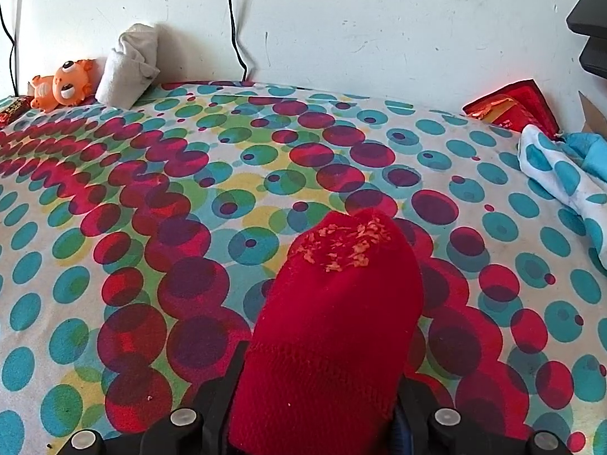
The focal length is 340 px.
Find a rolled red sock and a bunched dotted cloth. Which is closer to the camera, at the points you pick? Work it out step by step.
Rolled red sock: at (333, 333), depth ≈ 8.4 cm
Bunched dotted cloth: at (589, 199), depth ≈ 15.8 cm
Compare the depths: 8.4 < 15.8
Closer: rolled red sock
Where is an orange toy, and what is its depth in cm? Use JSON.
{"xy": [65, 82], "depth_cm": 26.6}
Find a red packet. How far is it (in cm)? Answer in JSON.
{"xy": [517, 104], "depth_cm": 23.2}
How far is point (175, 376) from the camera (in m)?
0.123
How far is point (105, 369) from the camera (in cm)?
12.2
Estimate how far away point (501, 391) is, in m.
0.118
